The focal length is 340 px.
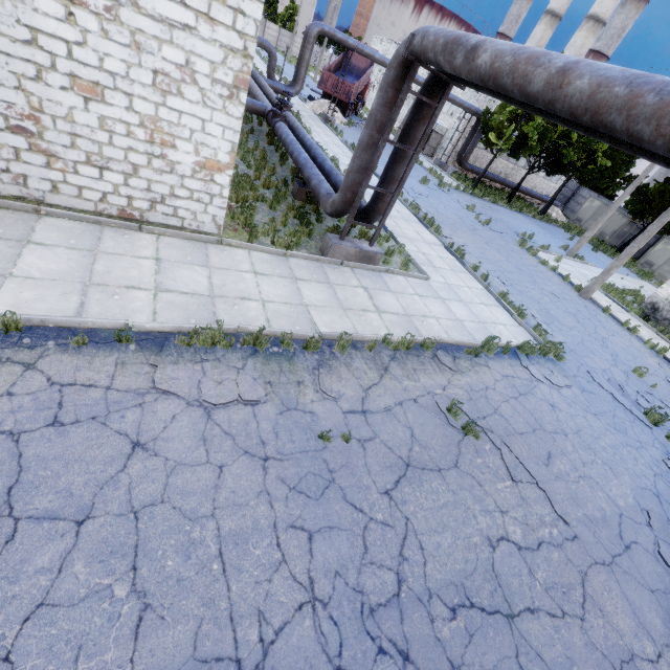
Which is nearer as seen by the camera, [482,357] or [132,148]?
[132,148]

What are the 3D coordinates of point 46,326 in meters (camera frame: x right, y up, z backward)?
(-4.13, 0.13, -4.80)

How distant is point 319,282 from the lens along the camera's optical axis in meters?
8.55

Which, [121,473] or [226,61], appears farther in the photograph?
[226,61]

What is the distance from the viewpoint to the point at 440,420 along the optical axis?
648 centimetres

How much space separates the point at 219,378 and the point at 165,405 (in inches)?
34.3

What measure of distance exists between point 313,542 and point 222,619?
3.88ft

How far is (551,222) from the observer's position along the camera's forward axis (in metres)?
33.2

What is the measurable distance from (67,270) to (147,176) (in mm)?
2648

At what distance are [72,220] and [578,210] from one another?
48311 mm

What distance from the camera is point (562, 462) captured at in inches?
274

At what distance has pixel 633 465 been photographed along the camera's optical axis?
25.8 ft

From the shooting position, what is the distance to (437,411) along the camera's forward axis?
661 centimetres

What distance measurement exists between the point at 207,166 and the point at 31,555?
7020 mm

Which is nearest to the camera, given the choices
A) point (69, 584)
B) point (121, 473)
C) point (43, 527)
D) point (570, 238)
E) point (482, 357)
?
point (69, 584)

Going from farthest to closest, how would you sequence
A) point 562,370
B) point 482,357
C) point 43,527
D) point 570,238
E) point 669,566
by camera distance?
point 570,238, point 562,370, point 482,357, point 669,566, point 43,527

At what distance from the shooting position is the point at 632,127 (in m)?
3.54

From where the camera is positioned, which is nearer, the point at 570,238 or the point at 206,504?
the point at 206,504

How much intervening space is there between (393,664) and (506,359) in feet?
25.0

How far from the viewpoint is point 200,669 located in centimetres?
297

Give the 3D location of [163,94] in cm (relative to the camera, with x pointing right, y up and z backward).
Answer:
(-315, 442, -617)

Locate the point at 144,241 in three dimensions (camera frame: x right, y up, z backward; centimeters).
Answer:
(-401, 198, -708)

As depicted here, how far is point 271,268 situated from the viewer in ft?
26.8
